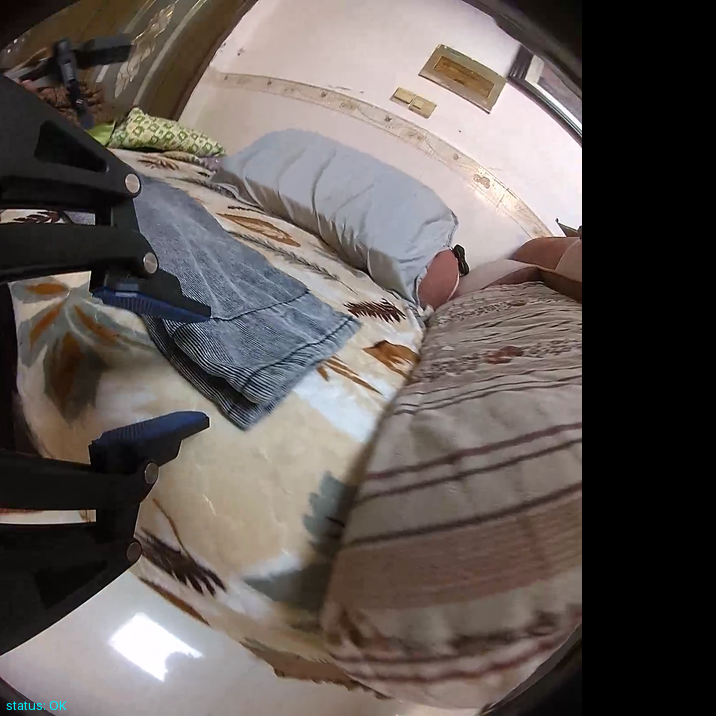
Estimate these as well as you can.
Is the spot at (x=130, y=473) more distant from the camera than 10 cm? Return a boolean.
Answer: false
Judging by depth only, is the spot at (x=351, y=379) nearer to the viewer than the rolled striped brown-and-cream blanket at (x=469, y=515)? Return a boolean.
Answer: false
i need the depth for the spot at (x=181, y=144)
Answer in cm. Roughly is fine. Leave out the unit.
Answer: 71
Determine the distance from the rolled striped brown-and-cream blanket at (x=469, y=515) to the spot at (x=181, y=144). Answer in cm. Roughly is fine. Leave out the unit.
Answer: 112
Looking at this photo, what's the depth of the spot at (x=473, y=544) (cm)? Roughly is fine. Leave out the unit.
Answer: 6
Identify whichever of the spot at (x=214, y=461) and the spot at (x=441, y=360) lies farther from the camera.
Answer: spot at (x=441, y=360)
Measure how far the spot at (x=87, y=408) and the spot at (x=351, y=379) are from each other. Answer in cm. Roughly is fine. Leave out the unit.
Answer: 19
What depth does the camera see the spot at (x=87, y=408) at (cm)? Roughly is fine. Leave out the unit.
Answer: 12
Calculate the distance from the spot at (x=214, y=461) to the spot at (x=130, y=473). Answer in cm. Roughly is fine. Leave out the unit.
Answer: 6
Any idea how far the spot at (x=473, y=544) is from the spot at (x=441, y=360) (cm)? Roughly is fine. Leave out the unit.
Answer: 24
